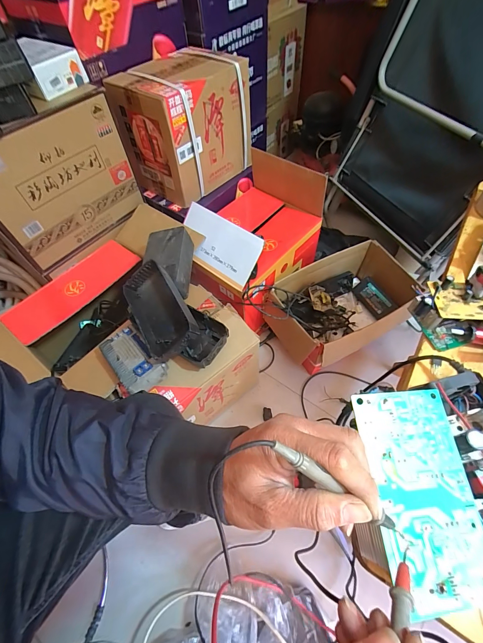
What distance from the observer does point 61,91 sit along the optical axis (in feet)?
2.161

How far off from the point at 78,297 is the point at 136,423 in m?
0.645

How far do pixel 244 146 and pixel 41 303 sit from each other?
754 mm

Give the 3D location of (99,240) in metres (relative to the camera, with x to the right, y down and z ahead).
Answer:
(-0.416, -0.238, 0.874)

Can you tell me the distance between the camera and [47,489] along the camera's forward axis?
0.892 ft

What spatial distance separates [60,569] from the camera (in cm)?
34.0

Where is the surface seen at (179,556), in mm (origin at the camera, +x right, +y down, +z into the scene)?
(-147, 556, 704)

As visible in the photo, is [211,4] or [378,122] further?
[378,122]

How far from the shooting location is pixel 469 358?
364mm

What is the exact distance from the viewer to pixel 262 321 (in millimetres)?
995

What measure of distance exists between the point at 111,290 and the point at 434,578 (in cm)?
92.3

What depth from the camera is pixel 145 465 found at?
0.833ft

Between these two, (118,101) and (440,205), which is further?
(440,205)

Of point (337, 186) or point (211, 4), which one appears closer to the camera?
point (211, 4)

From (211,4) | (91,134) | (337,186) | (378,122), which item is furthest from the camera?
(337,186)

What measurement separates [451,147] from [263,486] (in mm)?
917

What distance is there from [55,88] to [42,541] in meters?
0.838

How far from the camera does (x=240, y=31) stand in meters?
0.886

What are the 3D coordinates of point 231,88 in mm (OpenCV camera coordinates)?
(-26, -609, 777)

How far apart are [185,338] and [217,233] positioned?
14.43 inches

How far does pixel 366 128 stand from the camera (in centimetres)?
95.2

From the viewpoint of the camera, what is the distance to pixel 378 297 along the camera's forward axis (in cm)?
98.4

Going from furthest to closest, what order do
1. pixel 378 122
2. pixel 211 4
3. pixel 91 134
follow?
1. pixel 378 122
2. pixel 211 4
3. pixel 91 134
